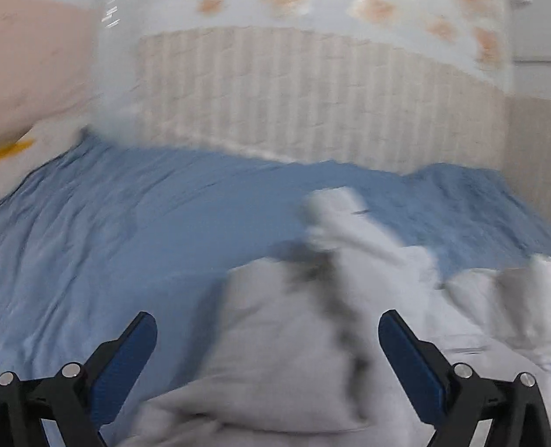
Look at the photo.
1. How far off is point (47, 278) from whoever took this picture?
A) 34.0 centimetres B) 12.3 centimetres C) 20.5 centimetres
A) 34.0 centimetres
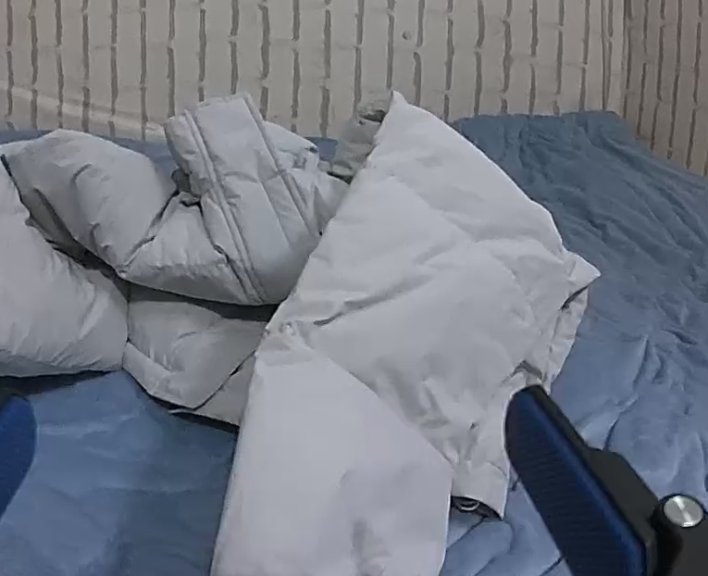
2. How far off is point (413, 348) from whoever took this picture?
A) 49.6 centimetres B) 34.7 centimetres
B) 34.7 centimetres
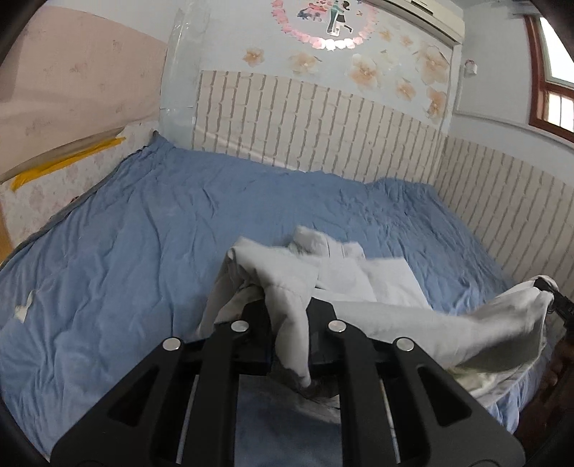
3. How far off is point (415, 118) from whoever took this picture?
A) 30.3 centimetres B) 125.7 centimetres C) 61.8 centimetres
B) 125.7 centimetres
